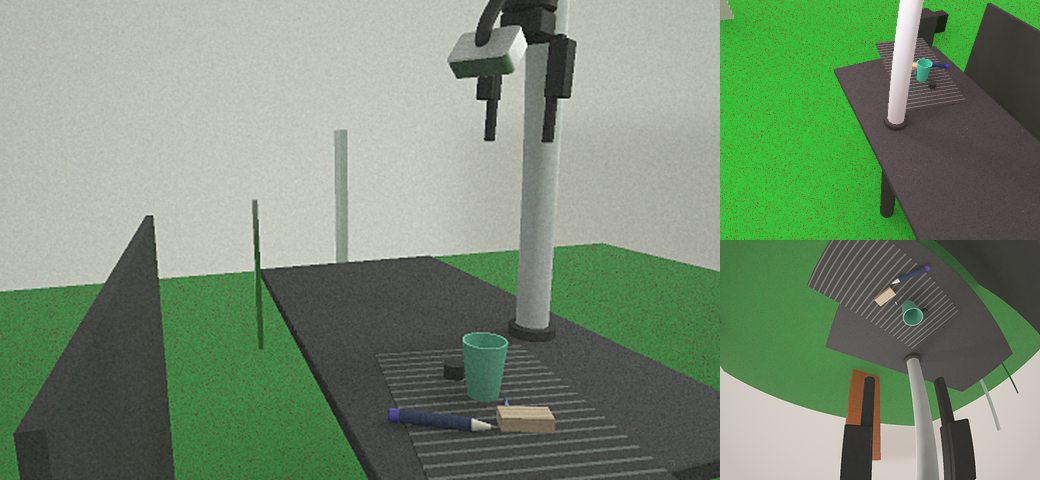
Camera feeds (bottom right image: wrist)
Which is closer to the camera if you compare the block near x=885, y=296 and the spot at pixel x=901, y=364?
block near x=885, y=296
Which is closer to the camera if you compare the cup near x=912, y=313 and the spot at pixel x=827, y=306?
cup near x=912, y=313
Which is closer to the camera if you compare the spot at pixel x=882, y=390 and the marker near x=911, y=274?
marker near x=911, y=274
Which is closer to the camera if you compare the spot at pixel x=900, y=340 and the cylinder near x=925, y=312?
cylinder near x=925, y=312
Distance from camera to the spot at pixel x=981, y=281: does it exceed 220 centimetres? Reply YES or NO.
NO
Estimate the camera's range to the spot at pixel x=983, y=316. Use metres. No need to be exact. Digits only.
0.45
